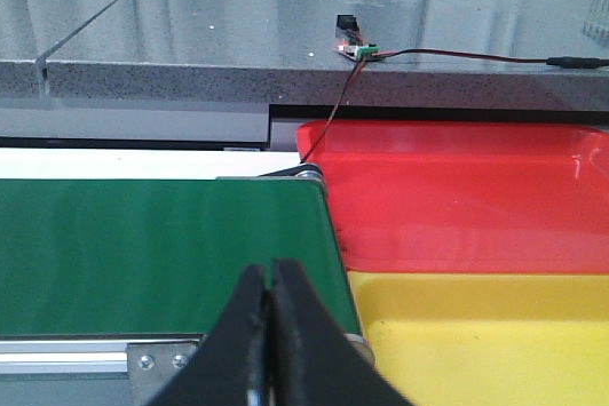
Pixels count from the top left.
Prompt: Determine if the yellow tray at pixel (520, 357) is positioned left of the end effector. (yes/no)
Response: no

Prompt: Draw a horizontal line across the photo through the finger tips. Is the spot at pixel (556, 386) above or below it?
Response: In the photo, the spot at pixel (556, 386) is below the finger tips.

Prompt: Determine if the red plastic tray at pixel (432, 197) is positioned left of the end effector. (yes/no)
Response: no

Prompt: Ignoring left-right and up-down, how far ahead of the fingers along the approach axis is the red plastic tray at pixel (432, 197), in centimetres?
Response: About 37.8 cm along the axis.

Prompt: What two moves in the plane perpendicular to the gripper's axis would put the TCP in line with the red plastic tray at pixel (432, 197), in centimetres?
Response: The gripper should go 14.7 cm right and 15.1 cm down.

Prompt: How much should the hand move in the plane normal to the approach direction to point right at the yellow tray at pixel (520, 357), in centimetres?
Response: The sideways and vertical offset from the gripper's axis to the yellow tray at pixel (520, 357) is 14.9 cm right and 16.6 cm down.

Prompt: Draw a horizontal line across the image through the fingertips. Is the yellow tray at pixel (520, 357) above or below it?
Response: In the image, the yellow tray at pixel (520, 357) is below the fingertips.

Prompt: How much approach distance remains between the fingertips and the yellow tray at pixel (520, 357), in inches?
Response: 7.2 in along the approach axis.

